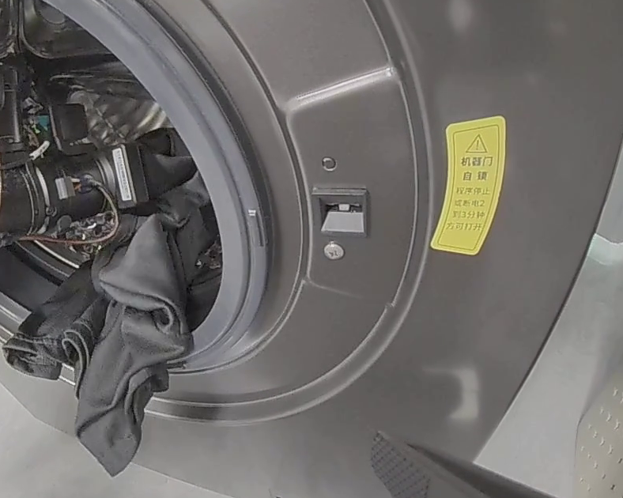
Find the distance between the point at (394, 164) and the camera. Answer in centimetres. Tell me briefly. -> Looks like 15 cm.
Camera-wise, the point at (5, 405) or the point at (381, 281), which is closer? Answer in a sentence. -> The point at (381, 281) is the nearer one.
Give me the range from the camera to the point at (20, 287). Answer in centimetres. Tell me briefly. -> Looks like 32 cm.
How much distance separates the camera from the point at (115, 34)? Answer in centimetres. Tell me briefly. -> 13 cm.
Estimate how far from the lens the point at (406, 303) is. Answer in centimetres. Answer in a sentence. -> The point at (406, 303) sits about 20 cm away.
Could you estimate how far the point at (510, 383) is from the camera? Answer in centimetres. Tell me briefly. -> 22 cm or so.
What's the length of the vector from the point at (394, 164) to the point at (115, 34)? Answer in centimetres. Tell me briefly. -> Straight line: 11 cm.
